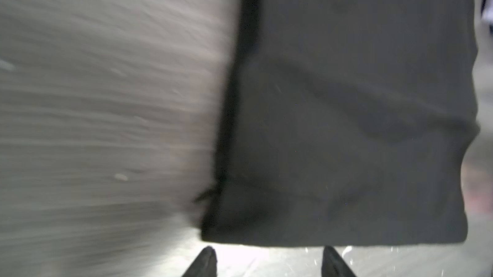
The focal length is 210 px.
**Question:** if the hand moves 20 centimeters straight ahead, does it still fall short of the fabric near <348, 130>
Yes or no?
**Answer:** No

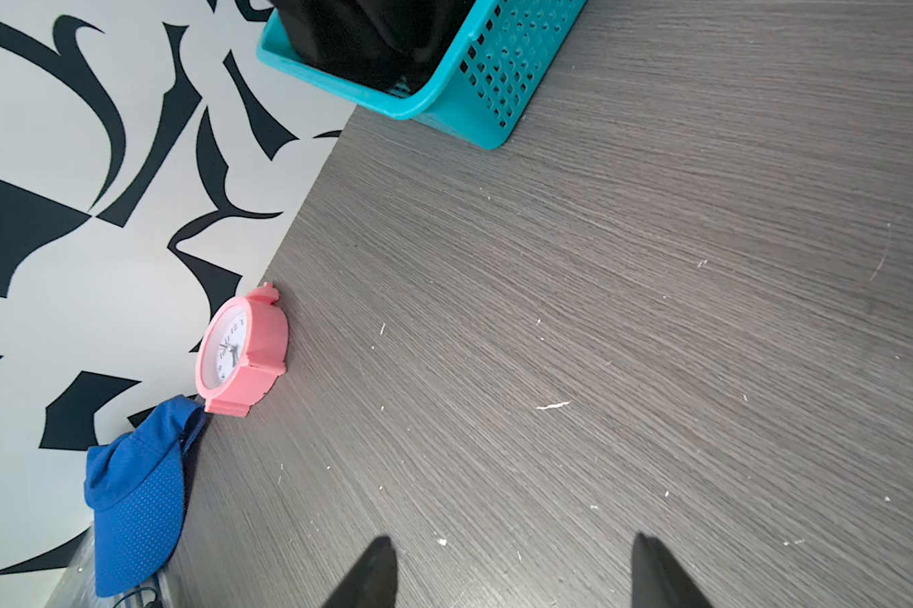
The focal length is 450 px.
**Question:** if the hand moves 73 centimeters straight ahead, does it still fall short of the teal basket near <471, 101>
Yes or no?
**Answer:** No

